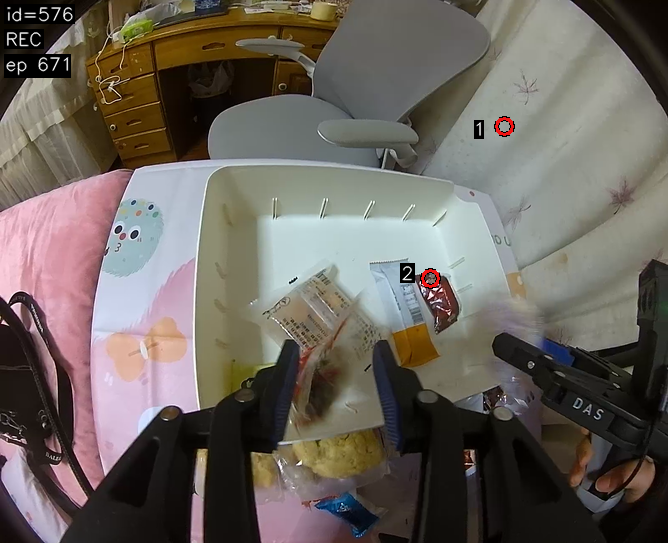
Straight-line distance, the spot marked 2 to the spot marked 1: 35 cm.
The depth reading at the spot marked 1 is 33 cm.
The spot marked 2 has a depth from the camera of 31 cm.
